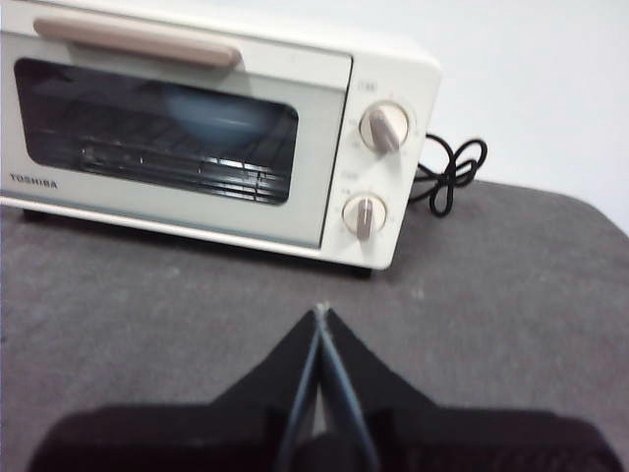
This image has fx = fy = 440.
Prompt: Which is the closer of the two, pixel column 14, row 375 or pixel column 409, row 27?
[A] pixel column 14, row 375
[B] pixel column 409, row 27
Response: [A] pixel column 14, row 375

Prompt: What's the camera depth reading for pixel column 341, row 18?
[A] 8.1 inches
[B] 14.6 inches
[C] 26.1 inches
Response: [C] 26.1 inches

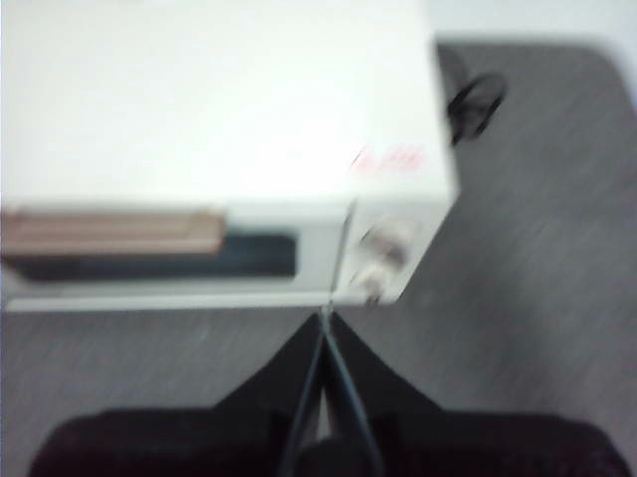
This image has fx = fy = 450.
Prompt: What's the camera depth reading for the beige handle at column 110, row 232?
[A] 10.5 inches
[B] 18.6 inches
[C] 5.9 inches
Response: [A] 10.5 inches

